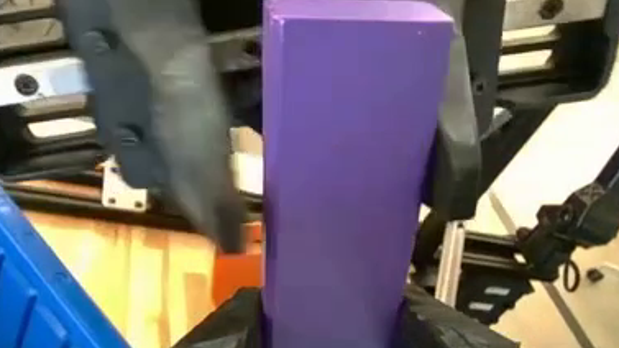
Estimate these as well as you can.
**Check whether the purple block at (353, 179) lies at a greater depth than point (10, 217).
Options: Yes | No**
No

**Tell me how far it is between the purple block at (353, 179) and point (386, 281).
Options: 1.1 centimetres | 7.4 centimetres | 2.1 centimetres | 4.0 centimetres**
2.1 centimetres

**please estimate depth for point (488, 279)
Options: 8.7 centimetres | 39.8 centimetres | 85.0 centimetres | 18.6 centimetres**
85.0 centimetres

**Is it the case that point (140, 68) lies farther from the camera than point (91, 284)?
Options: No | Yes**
No

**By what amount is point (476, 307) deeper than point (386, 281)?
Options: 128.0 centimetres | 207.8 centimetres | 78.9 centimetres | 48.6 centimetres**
78.9 centimetres

